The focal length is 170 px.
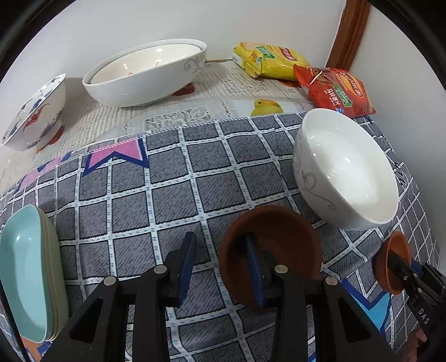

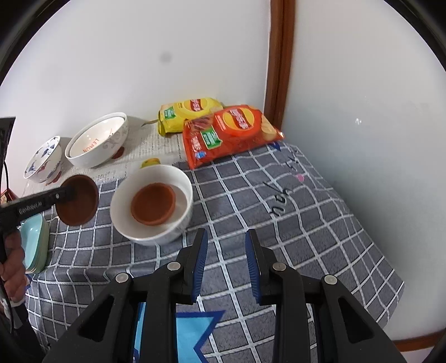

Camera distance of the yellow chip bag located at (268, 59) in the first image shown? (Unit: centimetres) 22.0 centimeters.
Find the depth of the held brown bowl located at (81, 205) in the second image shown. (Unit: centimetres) 16.7 centimeters.
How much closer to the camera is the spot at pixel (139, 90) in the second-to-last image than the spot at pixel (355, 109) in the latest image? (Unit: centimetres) 10.0 centimeters.
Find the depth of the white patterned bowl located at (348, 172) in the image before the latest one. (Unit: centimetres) 15.1 centimeters.
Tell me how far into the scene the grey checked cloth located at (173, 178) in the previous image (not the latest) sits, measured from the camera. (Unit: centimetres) 15.3 centimeters.
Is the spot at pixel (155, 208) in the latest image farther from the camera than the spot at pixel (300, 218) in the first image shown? Yes.
